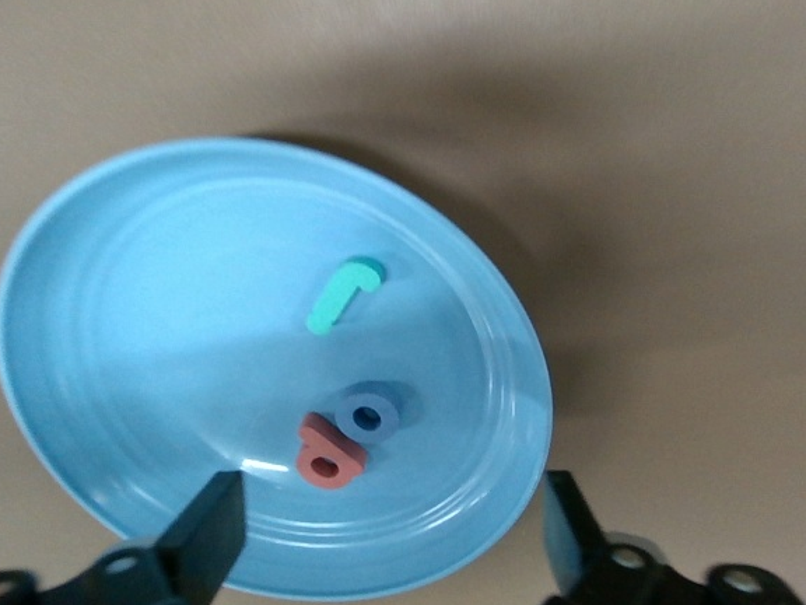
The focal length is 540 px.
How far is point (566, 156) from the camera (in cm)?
17.2
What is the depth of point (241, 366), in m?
0.21
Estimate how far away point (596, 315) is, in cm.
19.4
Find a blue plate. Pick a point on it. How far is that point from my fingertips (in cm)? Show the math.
Where the fingertips would meet: at (395, 485), depth ≈ 16.4 cm
Blue plate: at (104, 290), depth ≈ 19.5 cm
Forward = object depth − fingertip depth = 19.5 − 16.4 = 3.1 cm
Right of the fingertips ≈ -10.7 cm
Down from the fingertips ≈ -5.9 cm
Distance = √(forward² + right² + down²) = √(3.1² + (-10.7)² + (-5.9)²) = 12.6 cm
